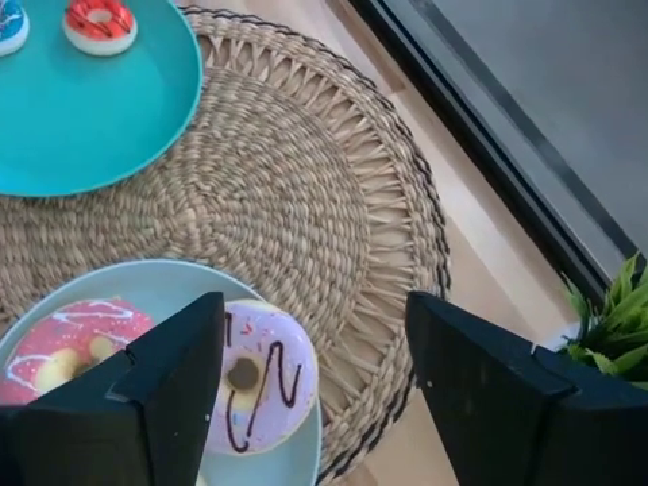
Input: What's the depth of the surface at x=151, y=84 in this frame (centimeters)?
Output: 31.5 centimeters
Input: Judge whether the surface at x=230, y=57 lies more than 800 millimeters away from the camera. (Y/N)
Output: N
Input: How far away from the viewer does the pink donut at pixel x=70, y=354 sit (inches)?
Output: 8.5 inches
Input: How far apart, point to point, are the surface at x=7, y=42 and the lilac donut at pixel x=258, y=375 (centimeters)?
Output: 28.0 centimeters
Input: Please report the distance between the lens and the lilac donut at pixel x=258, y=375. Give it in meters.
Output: 0.231 meters
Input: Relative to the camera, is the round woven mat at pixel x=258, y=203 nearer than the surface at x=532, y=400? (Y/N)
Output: N
